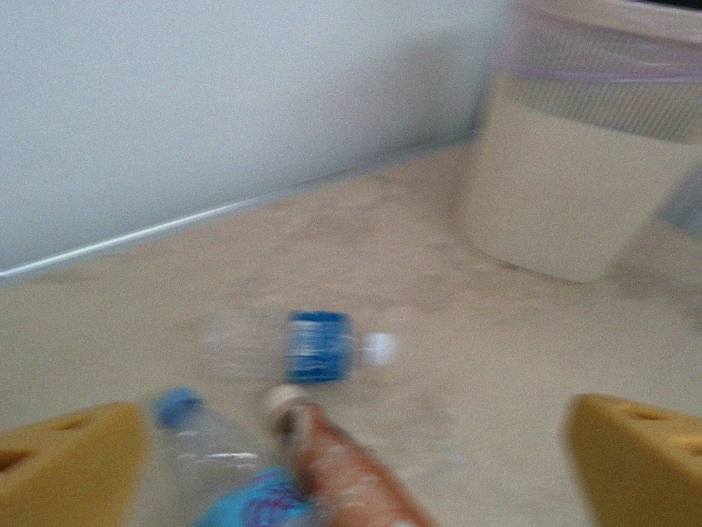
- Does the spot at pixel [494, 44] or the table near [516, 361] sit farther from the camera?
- The spot at pixel [494, 44] is the more distant one.
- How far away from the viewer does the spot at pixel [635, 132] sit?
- Roughly 398 mm.
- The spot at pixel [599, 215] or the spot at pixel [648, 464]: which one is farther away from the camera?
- It would be the spot at pixel [599, 215].
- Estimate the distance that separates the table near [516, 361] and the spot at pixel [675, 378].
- roughly 170 mm
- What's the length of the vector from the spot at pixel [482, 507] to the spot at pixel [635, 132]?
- Approximately 361 mm.
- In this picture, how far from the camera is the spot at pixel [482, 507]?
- Roughly 327 mm from the viewpoint.
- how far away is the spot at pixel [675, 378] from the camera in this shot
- Roughly 440 mm.
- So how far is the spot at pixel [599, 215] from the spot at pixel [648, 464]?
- My estimate is 469 mm.
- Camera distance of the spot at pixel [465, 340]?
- About 450 mm from the camera.
